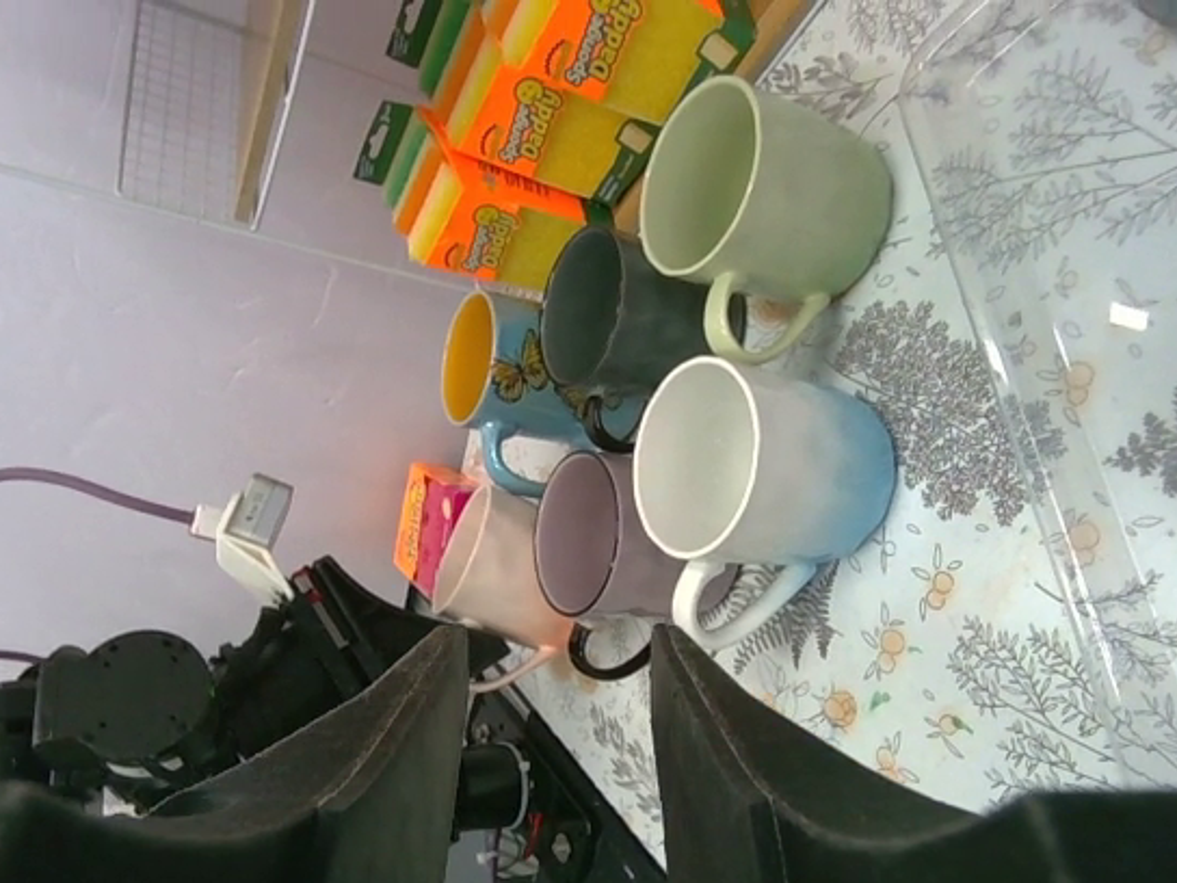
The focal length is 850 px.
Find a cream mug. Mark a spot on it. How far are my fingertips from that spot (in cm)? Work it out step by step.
Where the fingertips would meet: at (557, 638), depth ≈ 14.9 cm
Cream mug: at (764, 195), depth ≈ 35.3 cm
Forward = object depth − fingertip depth = 35.3 − 14.9 = 20.4 cm
Right of the fingertips ≈ 8.5 cm
Down from the fingertips ≈ -15.8 cm
Total distance = √(forward² + right² + down²) = √(20.4² + 8.5² + (-15.8)²) = 27.2 cm
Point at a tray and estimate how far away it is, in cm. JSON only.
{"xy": [1091, 172], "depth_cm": 31.4}
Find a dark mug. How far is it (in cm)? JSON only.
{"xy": [619, 323], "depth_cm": 43.3}
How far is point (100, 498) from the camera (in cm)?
73.5
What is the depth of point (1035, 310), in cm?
32.9
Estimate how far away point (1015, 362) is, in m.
0.335
